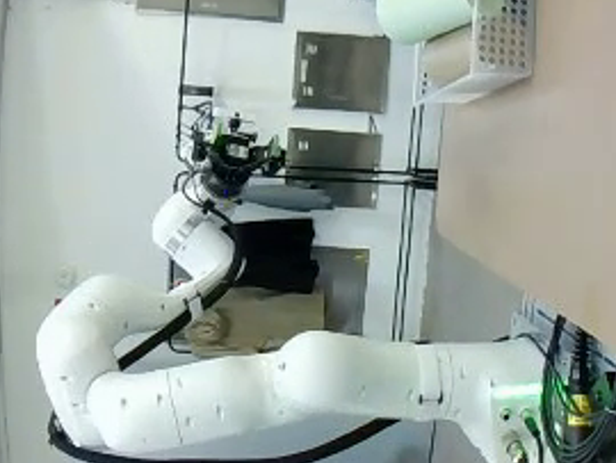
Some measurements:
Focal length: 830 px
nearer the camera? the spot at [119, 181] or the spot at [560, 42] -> The spot at [560, 42]
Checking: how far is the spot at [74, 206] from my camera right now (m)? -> Approx. 4.42 m
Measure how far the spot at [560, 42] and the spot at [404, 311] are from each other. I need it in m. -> Approx. 4.00 m
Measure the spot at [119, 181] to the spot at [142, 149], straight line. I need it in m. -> Approx. 0.21 m
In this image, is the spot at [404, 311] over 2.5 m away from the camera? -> Yep
